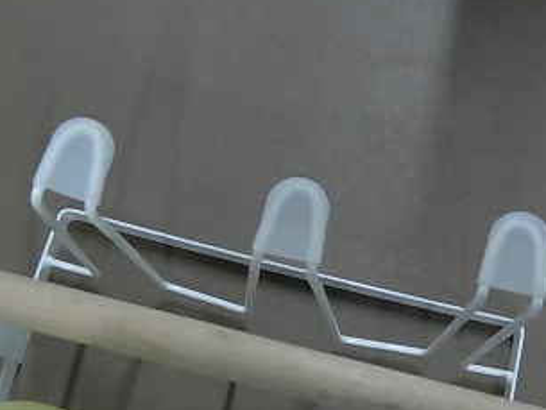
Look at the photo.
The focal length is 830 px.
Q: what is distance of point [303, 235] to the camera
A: 246 millimetres
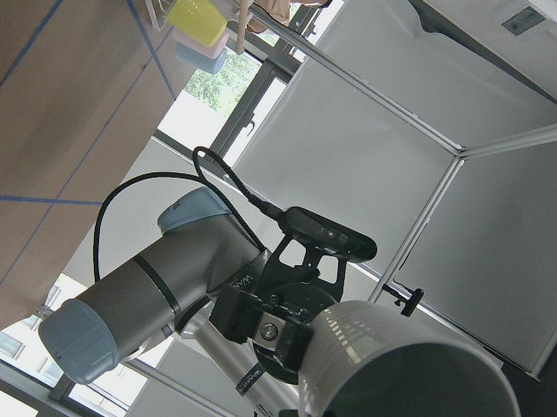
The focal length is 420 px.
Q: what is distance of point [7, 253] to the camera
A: 840 millimetres
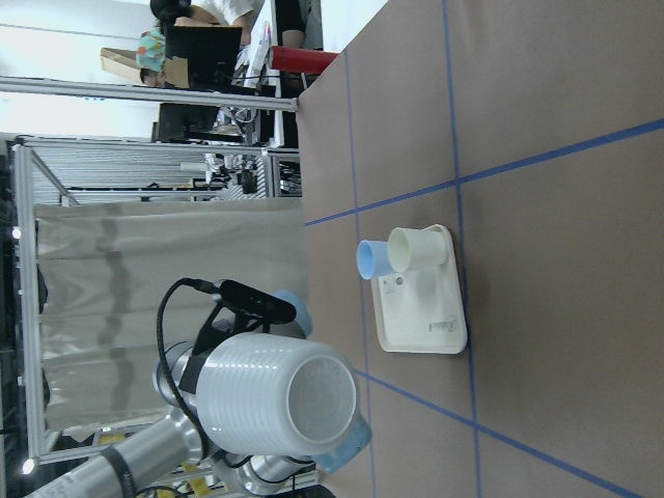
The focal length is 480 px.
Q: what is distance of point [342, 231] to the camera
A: 1238 millimetres
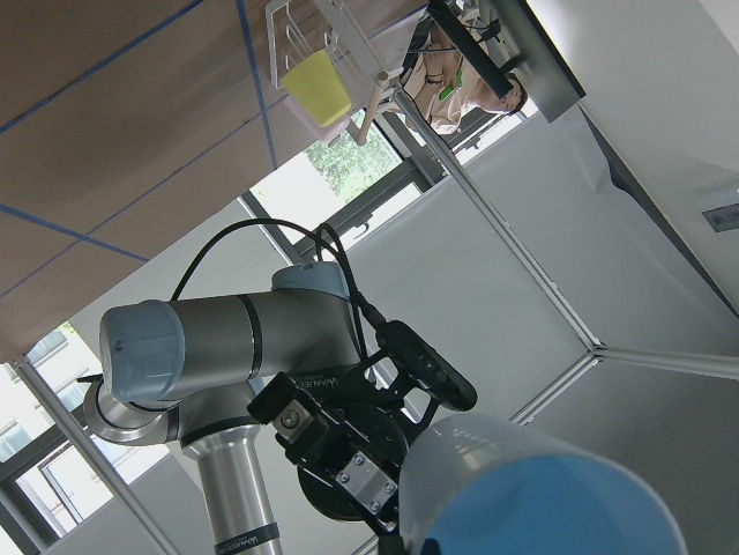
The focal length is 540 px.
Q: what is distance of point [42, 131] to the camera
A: 613 millimetres
